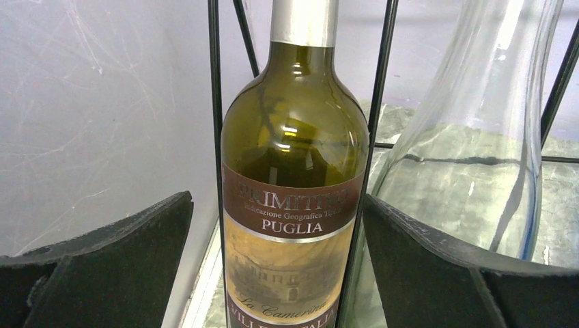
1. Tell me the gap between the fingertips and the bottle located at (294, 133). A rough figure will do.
about 0.04 m
